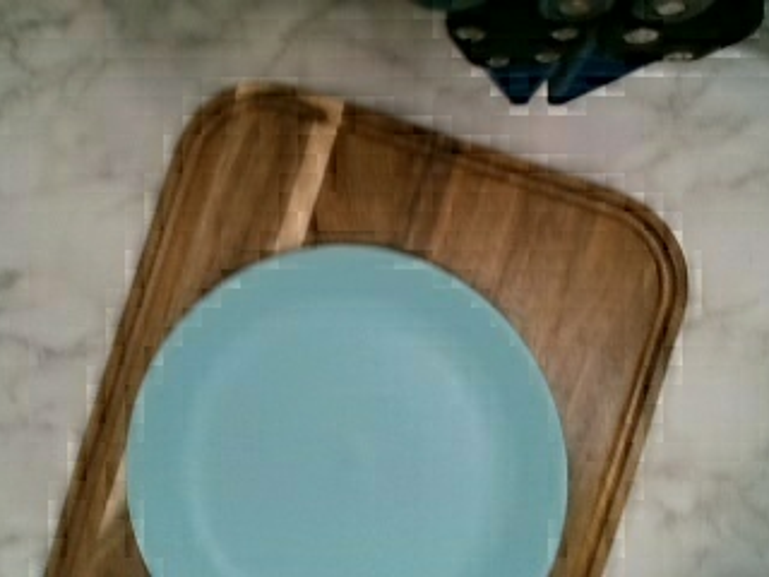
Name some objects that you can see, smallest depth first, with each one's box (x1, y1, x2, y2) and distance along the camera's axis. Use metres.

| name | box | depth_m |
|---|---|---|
| wooden cutting board | [48, 84, 687, 577] | 0.435 |
| teal object | [127, 245, 567, 577] | 0.442 |

